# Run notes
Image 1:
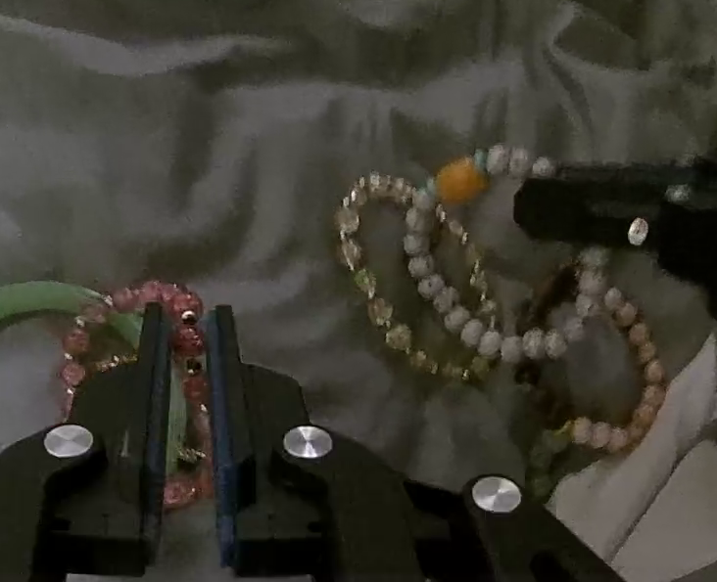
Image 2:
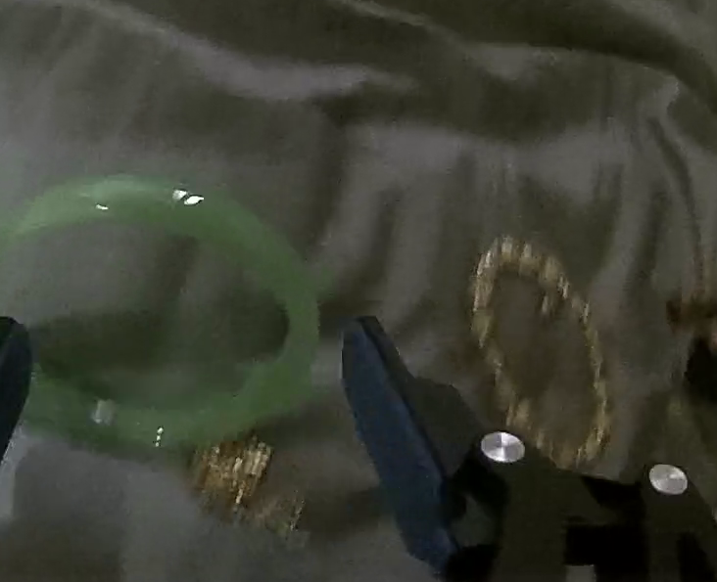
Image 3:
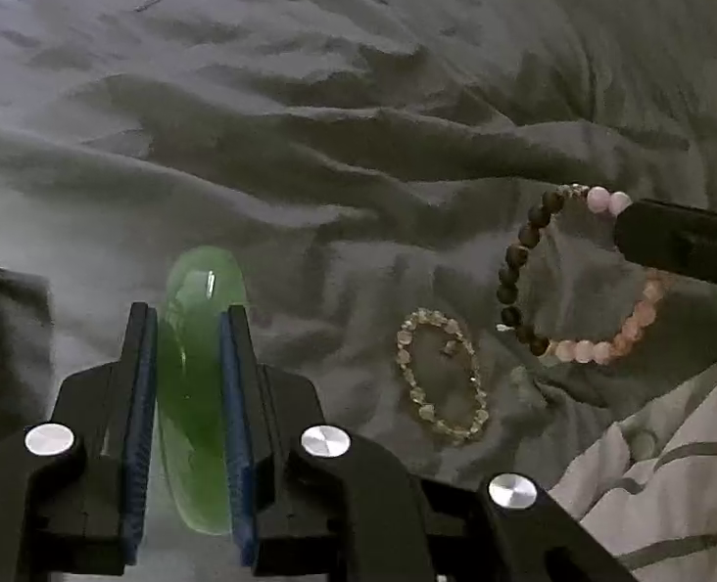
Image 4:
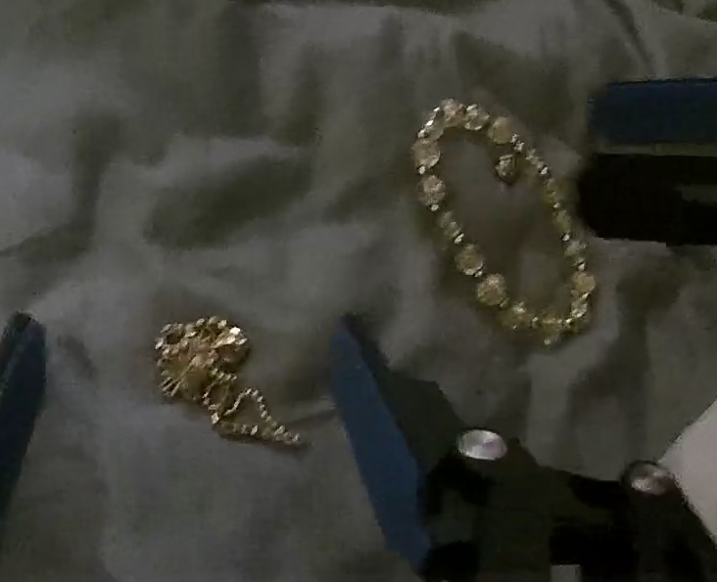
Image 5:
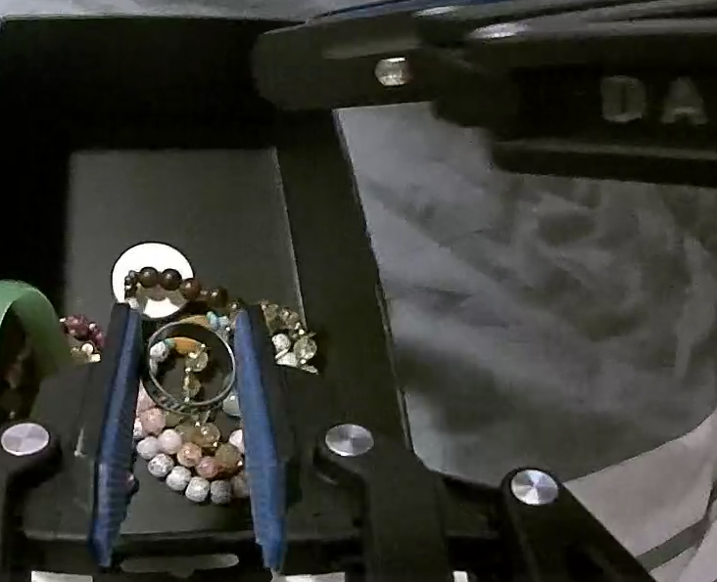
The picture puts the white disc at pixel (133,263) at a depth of 21.1 cm.
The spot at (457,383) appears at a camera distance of 23.7 cm.
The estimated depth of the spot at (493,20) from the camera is 9.2 cm.
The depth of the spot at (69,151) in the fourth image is 12.9 cm.
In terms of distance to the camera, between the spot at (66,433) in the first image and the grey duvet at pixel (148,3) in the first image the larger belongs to the grey duvet at pixel (148,3) in the first image.
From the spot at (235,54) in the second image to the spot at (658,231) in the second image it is 17.5 cm.
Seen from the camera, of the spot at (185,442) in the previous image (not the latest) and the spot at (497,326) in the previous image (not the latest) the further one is the spot at (497,326) in the previous image (not the latest).
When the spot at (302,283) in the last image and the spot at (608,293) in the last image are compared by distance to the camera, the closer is the spot at (302,283) in the last image.
